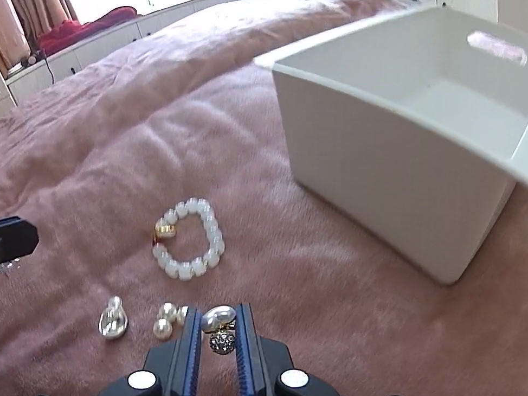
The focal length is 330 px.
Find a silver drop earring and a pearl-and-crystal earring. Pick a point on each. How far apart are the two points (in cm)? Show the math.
Silver drop earring: at (114, 318), depth ≈ 20.7 cm
Pearl-and-crystal earring: at (221, 331), depth ≈ 11.7 cm
Offset across the image ≈ 7.4 cm
Depth offset = 20.7 − 11.7 = 9.0 cm
Total distance = √(offset across the image² + depth offset²) = √(7.4² + 9.0²) = 11.7 cm
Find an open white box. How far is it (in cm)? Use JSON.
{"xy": [415, 135], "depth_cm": 13.0}
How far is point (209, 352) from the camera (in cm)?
18.3
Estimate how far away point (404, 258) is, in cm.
18.9
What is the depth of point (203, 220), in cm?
25.3
